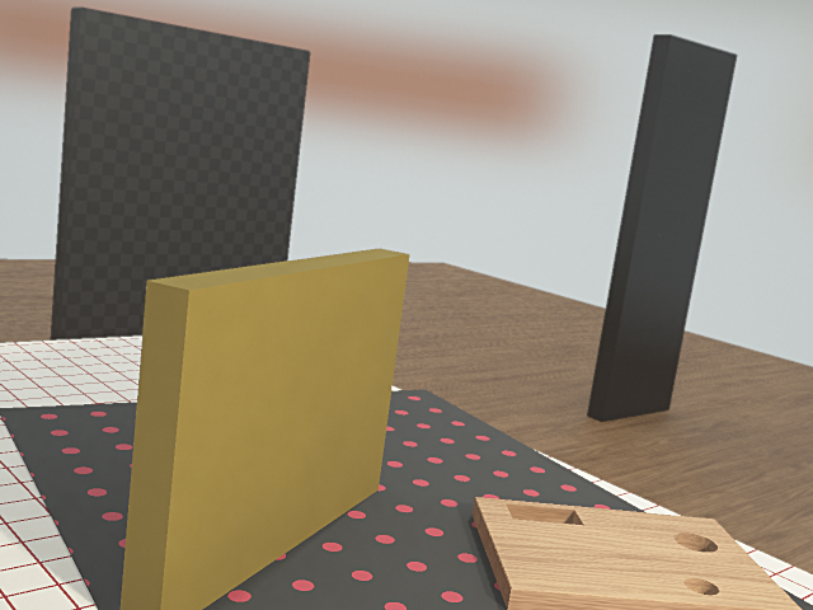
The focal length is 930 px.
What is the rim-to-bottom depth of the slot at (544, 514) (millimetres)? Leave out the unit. 9
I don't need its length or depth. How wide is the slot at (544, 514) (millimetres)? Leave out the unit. 22
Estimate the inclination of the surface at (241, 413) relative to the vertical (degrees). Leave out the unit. 0
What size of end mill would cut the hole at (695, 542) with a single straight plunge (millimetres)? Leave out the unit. 25
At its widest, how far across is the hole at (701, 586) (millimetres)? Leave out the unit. 18
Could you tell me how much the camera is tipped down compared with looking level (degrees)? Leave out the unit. 11
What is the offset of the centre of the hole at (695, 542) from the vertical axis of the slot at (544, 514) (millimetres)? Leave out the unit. 88
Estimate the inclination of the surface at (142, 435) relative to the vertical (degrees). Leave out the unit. 0
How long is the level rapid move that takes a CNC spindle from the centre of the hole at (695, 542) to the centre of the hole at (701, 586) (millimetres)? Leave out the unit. 58
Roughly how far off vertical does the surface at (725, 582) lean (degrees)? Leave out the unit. 90
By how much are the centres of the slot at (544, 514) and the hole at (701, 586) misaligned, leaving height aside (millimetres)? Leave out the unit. 101
